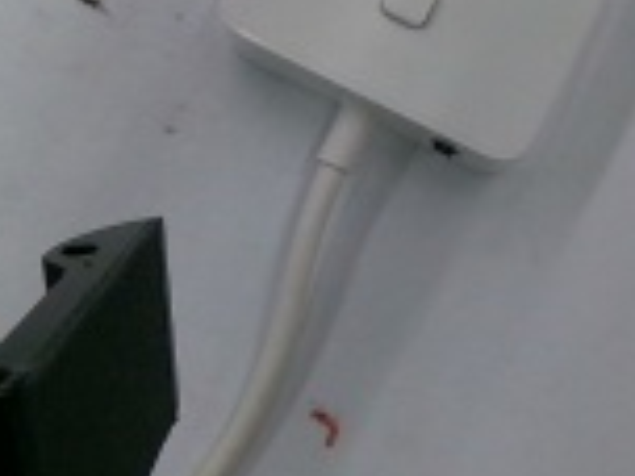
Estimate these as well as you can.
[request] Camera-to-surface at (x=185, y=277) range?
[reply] Around 25.7 cm.
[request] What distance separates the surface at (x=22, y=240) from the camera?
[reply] 26.0 cm or so.
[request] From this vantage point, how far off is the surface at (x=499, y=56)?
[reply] 22.5 cm from the camera.
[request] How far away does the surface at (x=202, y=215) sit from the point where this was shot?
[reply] 25.7 cm, roughly.
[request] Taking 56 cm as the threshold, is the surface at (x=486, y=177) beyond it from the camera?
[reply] No
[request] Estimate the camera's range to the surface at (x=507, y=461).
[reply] Somewhere near 25.0 cm.
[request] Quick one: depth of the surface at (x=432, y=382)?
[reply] Estimated at 25.2 cm.
